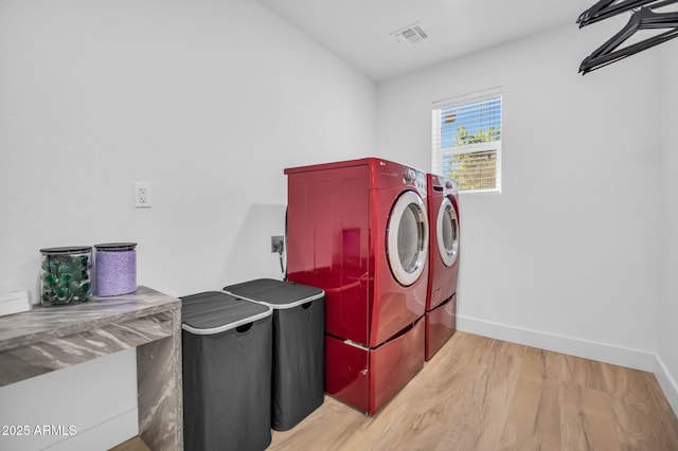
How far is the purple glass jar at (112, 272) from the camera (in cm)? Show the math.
Edges: (115, 242), (115, 296)
True size ~ 22.1 cm
Size in pixels = 296 - 242 = 54 px
Focal length ~ 300 px
Depth = focal length * true size / size in pixels = 300 * 22.1 / 54 = 122.8 cm
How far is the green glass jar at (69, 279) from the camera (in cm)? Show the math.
Edges: (65, 246), (65, 305)
True size ~ 21.7 cm
Size in pixels = 305 - 246 = 59 px
Depth = focal length * true size / size in pixels = 300 * 21.7 / 59 = 110.3 cm
